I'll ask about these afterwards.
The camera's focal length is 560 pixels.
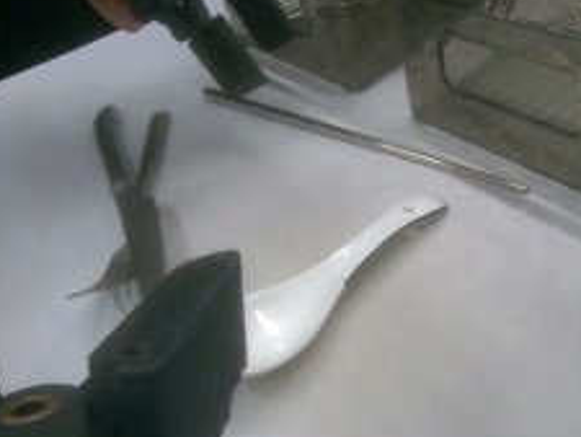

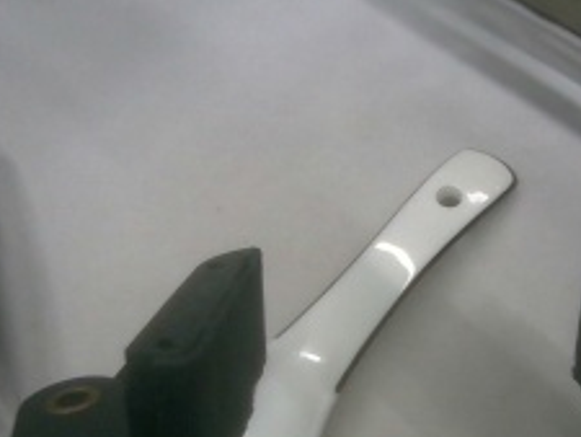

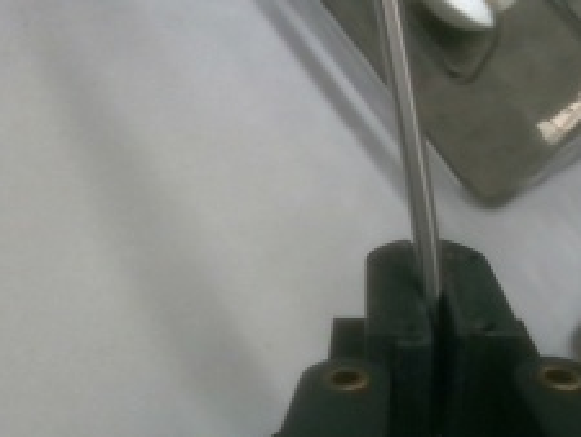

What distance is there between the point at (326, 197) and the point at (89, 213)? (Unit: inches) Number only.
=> 2.8
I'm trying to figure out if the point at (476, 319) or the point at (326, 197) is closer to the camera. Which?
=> point at (476, 319)
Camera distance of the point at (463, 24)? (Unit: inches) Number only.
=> 8.4
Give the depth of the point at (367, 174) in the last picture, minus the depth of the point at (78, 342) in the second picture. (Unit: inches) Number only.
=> 1.8
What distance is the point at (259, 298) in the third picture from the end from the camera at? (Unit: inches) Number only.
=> 9.3
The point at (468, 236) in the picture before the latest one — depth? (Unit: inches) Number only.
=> 5.3
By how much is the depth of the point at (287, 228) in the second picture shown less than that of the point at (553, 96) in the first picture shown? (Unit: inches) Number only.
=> 5.9
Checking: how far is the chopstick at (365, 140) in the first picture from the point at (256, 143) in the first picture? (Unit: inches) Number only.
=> 2.7
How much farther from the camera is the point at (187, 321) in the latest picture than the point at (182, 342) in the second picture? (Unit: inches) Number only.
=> 3.7
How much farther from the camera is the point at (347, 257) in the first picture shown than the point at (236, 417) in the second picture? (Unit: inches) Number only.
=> 6.2
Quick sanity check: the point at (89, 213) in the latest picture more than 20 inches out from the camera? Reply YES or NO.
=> NO
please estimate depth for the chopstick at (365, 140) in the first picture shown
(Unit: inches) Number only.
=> 12.5
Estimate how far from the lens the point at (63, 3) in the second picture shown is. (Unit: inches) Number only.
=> 8.2
